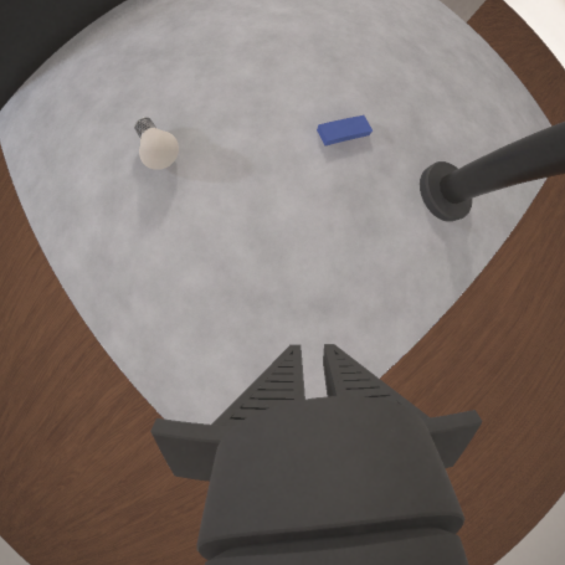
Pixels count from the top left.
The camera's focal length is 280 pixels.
distance pixel [212, 24] to the bulb at [155, 145]: 30.3 centimeters
pixel [244, 25] distance to camera: 32.9 centimeters
estimated 3D distance, pixel [16, 376] to the block at [344, 129]: 191.7 centimeters
